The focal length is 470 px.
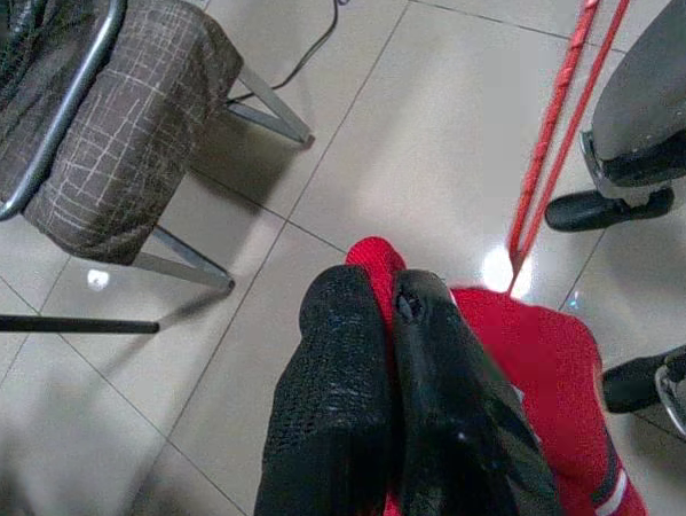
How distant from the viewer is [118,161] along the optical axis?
0.656 metres

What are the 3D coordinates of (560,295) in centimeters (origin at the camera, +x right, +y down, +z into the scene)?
(36.5, 6.3, 78.0)

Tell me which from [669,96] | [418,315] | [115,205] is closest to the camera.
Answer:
[418,315]

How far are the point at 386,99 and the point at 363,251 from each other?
37.28 inches

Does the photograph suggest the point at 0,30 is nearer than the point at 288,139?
Yes

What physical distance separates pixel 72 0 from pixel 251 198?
1.553ft

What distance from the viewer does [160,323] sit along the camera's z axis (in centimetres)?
105.2

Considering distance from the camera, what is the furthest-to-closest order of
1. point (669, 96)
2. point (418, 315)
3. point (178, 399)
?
point (178, 399)
point (669, 96)
point (418, 315)

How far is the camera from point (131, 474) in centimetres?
100.3

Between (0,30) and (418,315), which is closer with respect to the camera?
(418,315)

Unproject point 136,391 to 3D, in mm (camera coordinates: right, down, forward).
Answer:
(-465, 302, 1040)

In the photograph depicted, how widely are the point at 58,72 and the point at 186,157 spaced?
0.779ft

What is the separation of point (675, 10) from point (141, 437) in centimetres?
111.9

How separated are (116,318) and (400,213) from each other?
2.343ft

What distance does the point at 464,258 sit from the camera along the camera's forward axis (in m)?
0.856

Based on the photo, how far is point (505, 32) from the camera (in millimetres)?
914

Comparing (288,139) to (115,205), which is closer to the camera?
(115,205)

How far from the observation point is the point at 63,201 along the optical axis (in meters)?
0.663

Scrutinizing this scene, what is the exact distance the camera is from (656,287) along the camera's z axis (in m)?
0.730

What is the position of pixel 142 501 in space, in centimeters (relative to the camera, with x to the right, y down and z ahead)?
(-42.7, 51.8, 98.2)

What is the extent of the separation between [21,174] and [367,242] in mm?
801

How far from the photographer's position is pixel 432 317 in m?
0.067

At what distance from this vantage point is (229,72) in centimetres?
73.4
